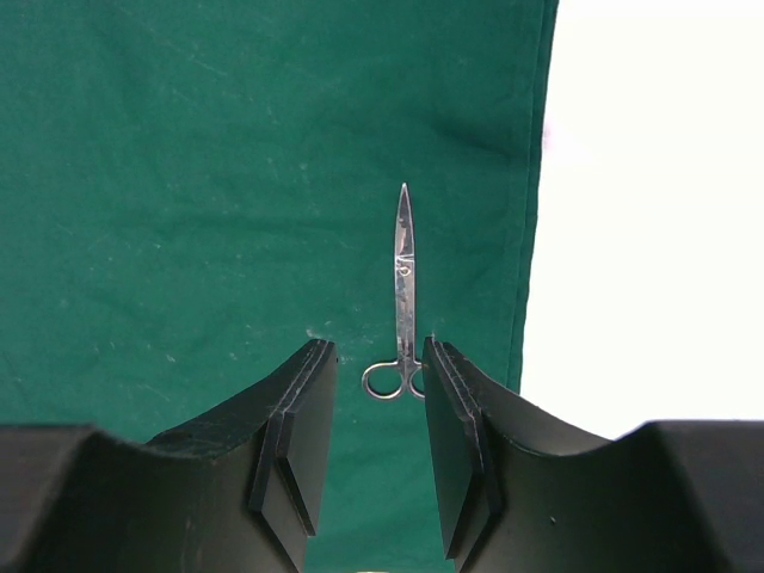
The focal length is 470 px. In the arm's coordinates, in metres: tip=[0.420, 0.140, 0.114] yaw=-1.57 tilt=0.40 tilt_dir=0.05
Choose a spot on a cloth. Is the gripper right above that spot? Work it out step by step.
Cloth: at (208, 158)
Where the gripper would land: (377, 230)
Error right in the image ≈ -0.081 m
Error up in the image ≈ 0.036 m
Image right, in the arm's axes = (cos(yaw), sin(yaw)) = (cos(-1.57), sin(-1.57)) = (0.001, -1.000)
Image up, in the arm's axes = (-sin(yaw), cos(yaw)) = (1.000, 0.001)
Move = error right * image right + error up * image up = -0.081 * (0.001, -1.000) + 0.036 * (1.000, 0.001) = (0.036, 0.081) m
Target = tip + move = (0.420, 0.140) + (0.036, 0.081) = (0.456, 0.221) m
Length of the move = sqrt(0.036^2 + 0.081^2) = 0.089 m
Lined up (within 0.02 m)? 0.089 >= 0.02, so no
